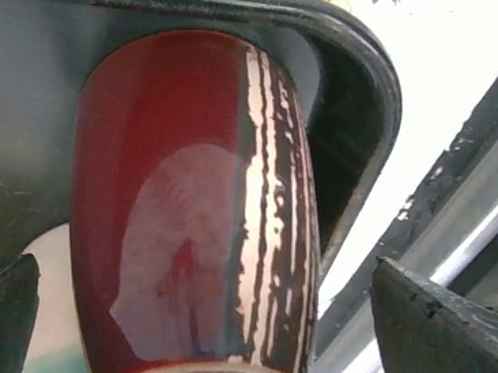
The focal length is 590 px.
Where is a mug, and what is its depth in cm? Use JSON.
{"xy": [192, 196], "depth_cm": 12.1}
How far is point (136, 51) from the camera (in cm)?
14.6
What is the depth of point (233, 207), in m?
0.121
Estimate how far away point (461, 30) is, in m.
0.156
